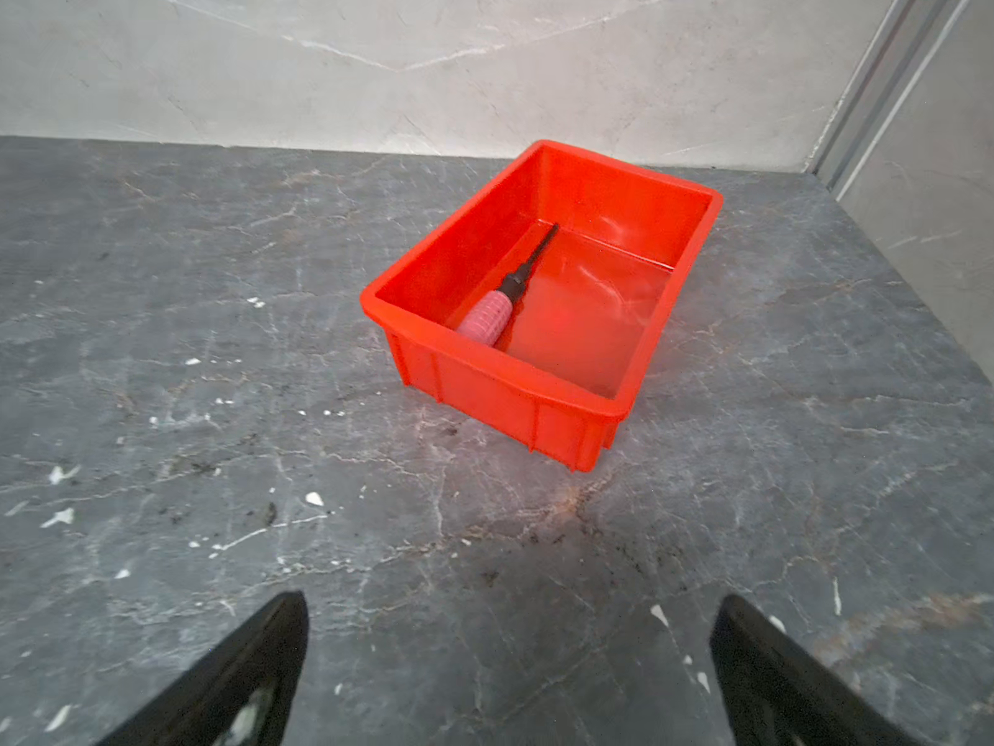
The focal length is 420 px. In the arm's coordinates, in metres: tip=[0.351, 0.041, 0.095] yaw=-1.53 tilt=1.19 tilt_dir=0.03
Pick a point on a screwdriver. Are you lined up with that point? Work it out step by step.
Screwdriver: at (487, 317)
Spot straight below the gripper: (504, 673)
Offset right in the picture ≈ -0.012 m
Offset up in the picture ≈ 0.157 m
Picture right, in the arm's axes = (cos(yaw), sin(yaw)) = (cos(-1.53), sin(-1.53)) = (0.041, -0.999)
Picture up, in the arm's axes = (-sin(yaw), cos(yaw)) = (0.999, 0.041)
Move = offset right * picture right + offset up * picture up = -0.012 * (0.041, -0.999) + 0.157 * (0.999, 0.041) = (0.156, 0.018) m
New position = tip + move = (0.351, 0.041) + (0.156, 0.018) = (0.507, 0.059) m
Distance to move = sqrt(0.156^2 + 0.018^2) = 0.157 m
Lined up (within 0.02 m)? 0.157 >= 0.02, so no
